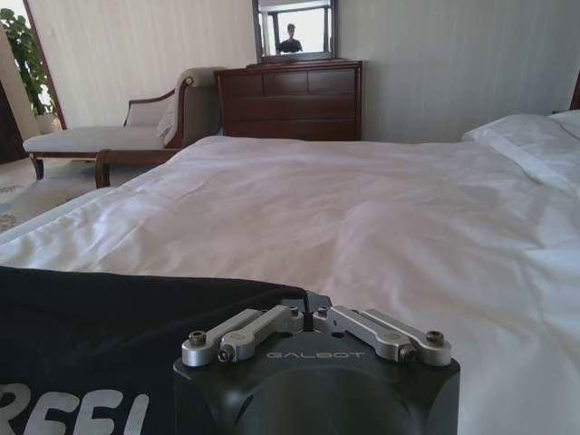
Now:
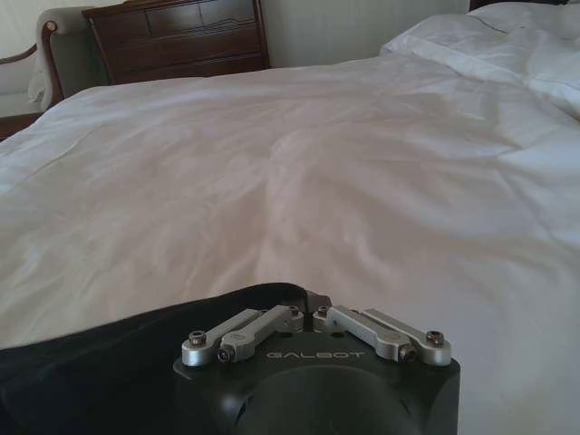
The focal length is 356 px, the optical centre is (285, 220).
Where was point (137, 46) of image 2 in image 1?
[250, 101]
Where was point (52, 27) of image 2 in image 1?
[189, 81]
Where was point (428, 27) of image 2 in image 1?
[508, 124]
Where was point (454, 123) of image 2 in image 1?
[497, 218]
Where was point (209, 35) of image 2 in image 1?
[312, 99]
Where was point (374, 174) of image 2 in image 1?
[418, 247]
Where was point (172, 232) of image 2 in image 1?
[267, 260]
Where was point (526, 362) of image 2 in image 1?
[482, 386]
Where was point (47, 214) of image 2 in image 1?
[184, 231]
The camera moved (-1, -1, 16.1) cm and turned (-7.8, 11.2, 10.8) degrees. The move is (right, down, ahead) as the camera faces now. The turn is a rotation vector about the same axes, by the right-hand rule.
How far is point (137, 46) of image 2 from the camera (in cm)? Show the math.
Same point in image 1: (250, 101)
Lens distortion: small
Without the rotation = (250, 101) rotated by (7.8, -11.2, -10.8) degrees = (144, 54)
Parallax in y = 54 - 46 = 8 px, too small to triangulate
Depth by eye ~ 234.3 cm
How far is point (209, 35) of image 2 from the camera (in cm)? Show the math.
Same point in image 1: (312, 99)
Lens distortion: small
Without the rotation = (312, 99) rotated by (7.8, -11.2, -10.8) degrees = (212, 44)
Parallax in y = 44 - 35 = 9 px, too small to triangulate
Depth by eye ~ 231.1 cm
